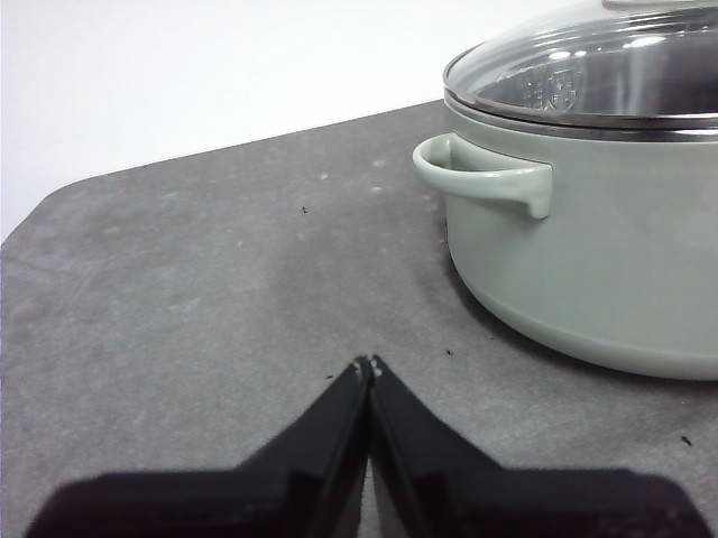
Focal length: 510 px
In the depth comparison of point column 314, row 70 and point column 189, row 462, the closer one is point column 189, row 462.
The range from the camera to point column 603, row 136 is 19.6 centimeters.
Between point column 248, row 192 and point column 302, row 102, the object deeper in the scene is point column 302, row 102.
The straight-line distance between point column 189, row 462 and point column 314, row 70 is 59.3 centimeters.
